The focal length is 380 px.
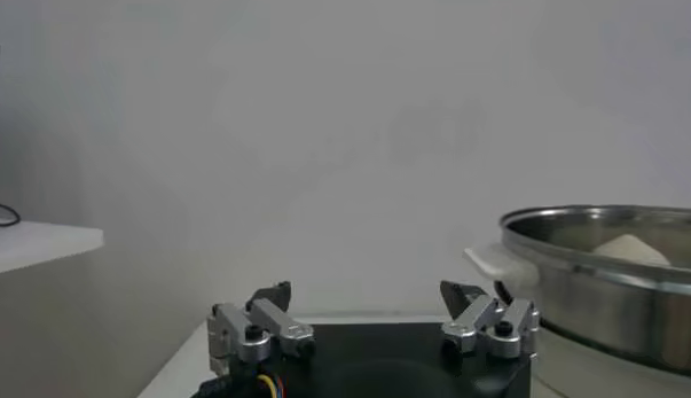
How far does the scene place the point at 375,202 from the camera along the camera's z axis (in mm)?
650

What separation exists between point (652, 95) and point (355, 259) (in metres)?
0.553

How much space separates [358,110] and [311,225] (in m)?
0.210

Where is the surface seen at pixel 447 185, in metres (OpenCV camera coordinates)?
(0.173, -0.023, 0.642)

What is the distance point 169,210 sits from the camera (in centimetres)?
65.9

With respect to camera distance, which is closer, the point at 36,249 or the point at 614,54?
the point at 36,249

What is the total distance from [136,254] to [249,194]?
236 millimetres

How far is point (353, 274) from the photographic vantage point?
2.203 feet

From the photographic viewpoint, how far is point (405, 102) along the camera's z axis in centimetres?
62.1

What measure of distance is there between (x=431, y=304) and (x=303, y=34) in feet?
1.666

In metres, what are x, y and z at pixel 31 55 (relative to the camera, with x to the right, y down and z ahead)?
(-0.521, -0.237, 0.622)

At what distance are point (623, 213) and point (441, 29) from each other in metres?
0.371

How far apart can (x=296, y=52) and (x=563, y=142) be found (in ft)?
1.521

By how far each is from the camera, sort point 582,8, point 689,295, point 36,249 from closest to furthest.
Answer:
point 689,295
point 36,249
point 582,8

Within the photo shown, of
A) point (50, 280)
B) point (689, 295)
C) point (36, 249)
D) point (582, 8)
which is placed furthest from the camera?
point (50, 280)

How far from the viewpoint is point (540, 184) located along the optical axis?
2.092 feet

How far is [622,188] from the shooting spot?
0.634 metres

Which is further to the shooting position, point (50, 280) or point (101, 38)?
point (50, 280)

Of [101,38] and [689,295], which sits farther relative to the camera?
[101,38]

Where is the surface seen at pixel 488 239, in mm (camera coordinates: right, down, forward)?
(249, 70, 655)

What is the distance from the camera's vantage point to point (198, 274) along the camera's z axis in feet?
2.222

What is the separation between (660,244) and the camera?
0.461 meters

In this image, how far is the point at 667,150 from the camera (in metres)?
0.621
